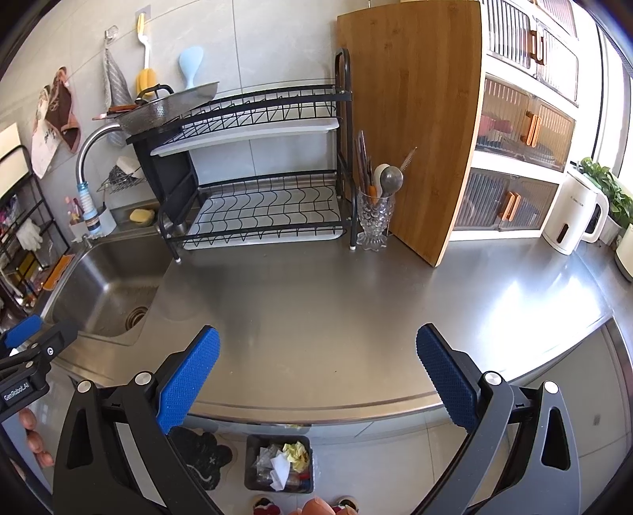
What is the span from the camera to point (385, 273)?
1.522ft

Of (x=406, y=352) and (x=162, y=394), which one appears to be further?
(x=406, y=352)

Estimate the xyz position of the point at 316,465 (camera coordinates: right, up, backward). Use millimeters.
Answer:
(5, -872, -762)

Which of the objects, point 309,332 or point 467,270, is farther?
point 467,270

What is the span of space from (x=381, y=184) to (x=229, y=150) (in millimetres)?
439

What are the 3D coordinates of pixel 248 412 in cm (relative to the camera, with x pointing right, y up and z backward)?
(-9.4, -21.2, -28.4)

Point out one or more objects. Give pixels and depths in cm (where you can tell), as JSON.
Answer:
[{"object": "glass utensil holder", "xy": [374, 222]}, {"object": "white kettle", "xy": [574, 214]}, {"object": "counter", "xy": [336, 301], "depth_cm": 42.2}, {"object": "wooden cutting board", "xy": [415, 119], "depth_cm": 34.4}]

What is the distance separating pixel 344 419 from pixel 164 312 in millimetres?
383

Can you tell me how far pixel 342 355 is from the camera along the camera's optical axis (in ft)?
1.134

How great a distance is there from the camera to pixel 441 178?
0.358 metres

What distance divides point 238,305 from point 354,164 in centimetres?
35.1

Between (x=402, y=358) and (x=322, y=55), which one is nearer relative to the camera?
(x=402, y=358)

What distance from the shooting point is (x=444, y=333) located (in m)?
0.355

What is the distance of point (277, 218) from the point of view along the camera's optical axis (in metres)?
0.546

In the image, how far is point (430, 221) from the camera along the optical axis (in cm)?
42.3

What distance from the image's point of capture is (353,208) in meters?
0.446

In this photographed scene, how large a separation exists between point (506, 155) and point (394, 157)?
0.847 feet

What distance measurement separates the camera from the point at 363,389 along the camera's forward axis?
30.4 centimetres
